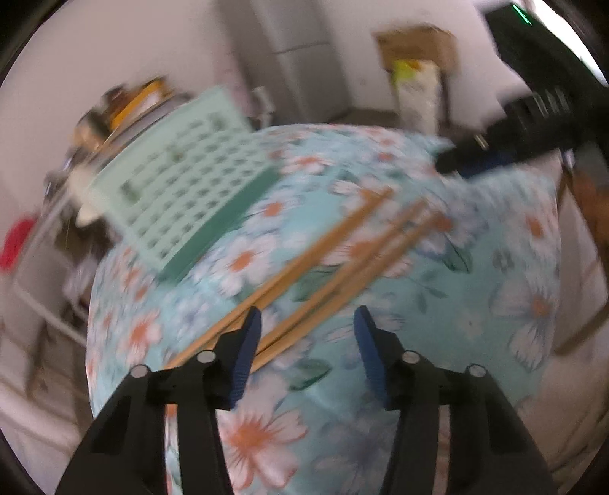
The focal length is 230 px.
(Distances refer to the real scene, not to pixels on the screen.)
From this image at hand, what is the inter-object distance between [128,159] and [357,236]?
21.9 cm

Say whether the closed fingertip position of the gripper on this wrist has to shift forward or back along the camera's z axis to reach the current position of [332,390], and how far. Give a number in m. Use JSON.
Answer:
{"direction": "back", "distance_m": 0.025}

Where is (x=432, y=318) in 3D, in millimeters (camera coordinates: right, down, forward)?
(71, 34, 113)

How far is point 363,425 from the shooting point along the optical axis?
8.9cm

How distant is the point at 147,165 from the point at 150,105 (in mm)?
678

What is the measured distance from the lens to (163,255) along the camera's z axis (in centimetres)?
20.7

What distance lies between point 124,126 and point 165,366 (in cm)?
86.2

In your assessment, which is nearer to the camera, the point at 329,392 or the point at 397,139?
the point at 329,392

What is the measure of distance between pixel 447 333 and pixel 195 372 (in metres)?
0.12

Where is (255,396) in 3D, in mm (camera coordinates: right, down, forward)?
(-28, 81, 116)

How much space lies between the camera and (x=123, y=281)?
0.861 ft

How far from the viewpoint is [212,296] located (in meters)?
0.18

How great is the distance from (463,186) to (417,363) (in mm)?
188

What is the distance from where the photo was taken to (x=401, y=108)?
42.52 inches

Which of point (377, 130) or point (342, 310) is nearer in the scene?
point (342, 310)

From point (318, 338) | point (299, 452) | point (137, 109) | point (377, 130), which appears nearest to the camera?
point (299, 452)

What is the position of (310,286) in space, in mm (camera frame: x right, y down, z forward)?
(4, 20, 159)

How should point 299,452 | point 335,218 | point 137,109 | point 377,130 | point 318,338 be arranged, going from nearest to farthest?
point 299,452
point 318,338
point 335,218
point 377,130
point 137,109

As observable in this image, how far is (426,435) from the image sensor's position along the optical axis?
0.04 meters

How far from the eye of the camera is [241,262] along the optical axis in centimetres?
19.2

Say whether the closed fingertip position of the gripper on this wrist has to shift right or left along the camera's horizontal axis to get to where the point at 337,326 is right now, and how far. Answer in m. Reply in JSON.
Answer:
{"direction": "right", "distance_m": 0.019}

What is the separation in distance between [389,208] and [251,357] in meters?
0.15

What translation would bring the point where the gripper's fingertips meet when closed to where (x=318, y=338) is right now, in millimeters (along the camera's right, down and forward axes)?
(8, 13, 1)

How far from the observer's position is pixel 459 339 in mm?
99

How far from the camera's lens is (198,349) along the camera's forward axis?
152mm

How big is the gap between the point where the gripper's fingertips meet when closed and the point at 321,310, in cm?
1.8

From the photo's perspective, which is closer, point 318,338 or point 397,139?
point 318,338
